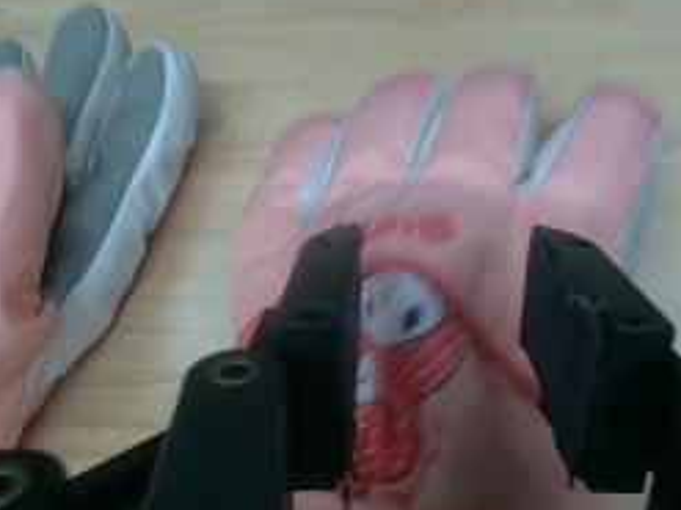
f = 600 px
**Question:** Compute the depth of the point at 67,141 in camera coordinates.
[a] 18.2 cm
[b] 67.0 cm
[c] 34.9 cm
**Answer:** a

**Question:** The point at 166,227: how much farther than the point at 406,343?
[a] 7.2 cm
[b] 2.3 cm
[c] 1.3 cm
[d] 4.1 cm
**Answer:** a

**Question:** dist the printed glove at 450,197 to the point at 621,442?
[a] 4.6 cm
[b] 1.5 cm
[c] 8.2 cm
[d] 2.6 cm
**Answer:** c

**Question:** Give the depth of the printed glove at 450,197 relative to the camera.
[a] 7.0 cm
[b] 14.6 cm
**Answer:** b

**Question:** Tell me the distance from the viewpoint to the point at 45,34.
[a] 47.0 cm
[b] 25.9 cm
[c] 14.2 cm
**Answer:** b

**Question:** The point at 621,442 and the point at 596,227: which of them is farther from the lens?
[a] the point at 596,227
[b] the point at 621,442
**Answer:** a

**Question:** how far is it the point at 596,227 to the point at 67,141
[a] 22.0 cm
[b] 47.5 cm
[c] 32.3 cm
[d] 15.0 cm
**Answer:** d

